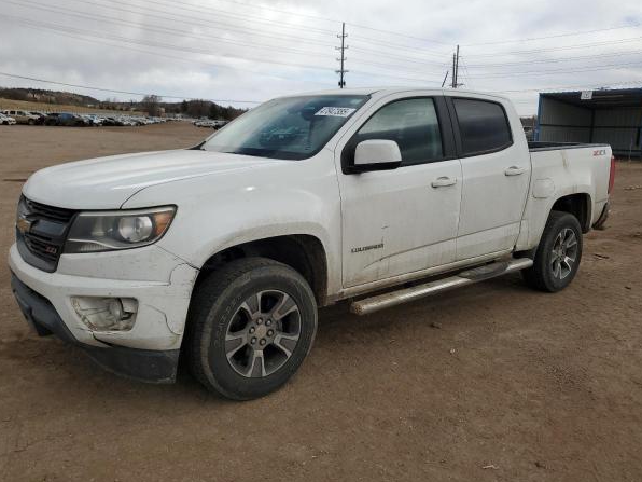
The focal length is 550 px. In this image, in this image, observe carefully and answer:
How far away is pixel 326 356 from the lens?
388cm

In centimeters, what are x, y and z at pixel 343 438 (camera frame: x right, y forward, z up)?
(12, 288, -103)

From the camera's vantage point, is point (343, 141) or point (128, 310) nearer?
point (128, 310)

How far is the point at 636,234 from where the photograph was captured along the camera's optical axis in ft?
27.6

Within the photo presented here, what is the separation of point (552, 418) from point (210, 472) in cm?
189

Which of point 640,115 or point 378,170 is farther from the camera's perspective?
point 640,115

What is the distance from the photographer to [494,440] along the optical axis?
113 inches

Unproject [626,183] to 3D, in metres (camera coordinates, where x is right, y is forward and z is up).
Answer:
(9.29, 16.70, 1.74)

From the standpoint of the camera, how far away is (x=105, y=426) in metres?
2.94

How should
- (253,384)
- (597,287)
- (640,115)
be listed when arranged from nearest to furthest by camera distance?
(253,384) < (597,287) < (640,115)

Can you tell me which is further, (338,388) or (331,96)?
(331,96)

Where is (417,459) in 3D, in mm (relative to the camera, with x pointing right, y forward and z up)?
(474, 2711, -1074)

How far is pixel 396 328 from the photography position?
14.5 feet

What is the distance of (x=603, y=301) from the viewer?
16.9ft

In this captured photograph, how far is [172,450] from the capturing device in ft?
9.04

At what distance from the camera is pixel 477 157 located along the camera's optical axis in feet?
14.3

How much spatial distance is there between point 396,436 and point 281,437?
61cm

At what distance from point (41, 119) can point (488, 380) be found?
7205 cm

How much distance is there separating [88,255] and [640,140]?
115 feet

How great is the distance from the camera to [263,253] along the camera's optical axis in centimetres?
356

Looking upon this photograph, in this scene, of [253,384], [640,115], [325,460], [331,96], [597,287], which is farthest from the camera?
[640,115]

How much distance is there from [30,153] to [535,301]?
2331 centimetres

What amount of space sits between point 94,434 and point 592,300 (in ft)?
14.5
